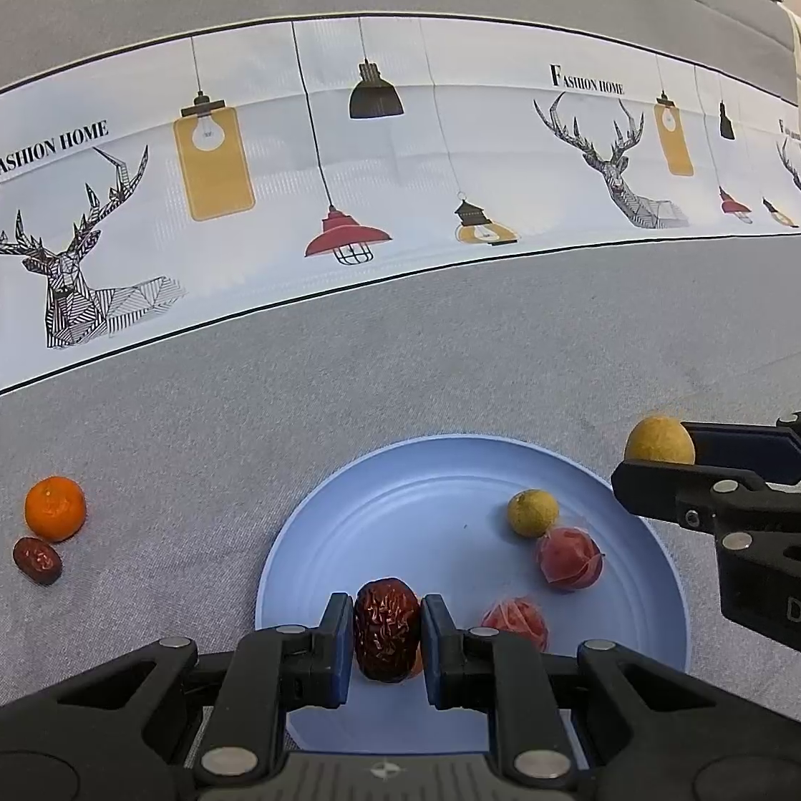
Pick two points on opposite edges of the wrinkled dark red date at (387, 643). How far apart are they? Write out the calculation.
Real size ≈ 3.1 cm
Edges: (387, 578), (387, 683)
Apparent size = 683 - 578 = 105 px
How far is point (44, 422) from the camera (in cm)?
31.5
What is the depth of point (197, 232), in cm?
41.7
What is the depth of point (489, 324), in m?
0.390
